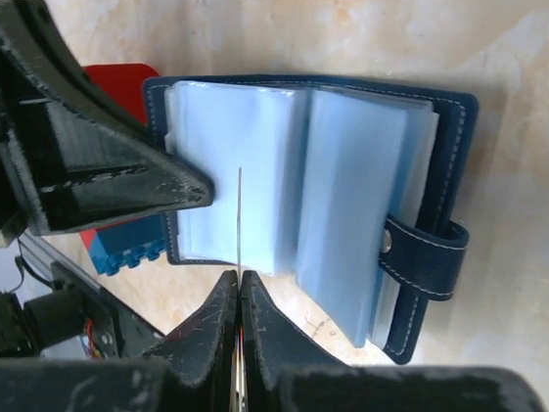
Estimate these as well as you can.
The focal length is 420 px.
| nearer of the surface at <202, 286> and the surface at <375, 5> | the surface at <375, 5> |
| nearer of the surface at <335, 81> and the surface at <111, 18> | the surface at <335, 81> |
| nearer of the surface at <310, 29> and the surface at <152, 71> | the surface at <310, 29> |
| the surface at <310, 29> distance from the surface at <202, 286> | 19.7 cm |
